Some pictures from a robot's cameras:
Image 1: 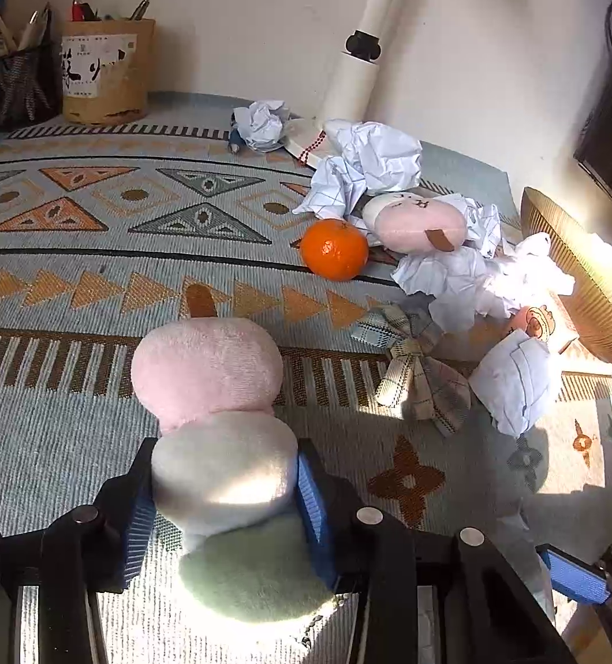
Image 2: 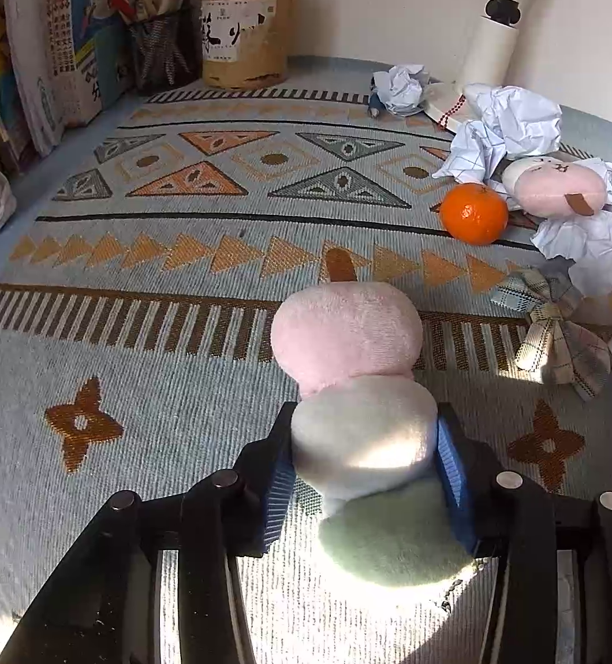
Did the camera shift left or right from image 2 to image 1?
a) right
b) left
a
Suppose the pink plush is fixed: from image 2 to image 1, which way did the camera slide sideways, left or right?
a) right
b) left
a
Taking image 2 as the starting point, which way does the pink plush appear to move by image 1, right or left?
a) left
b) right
a
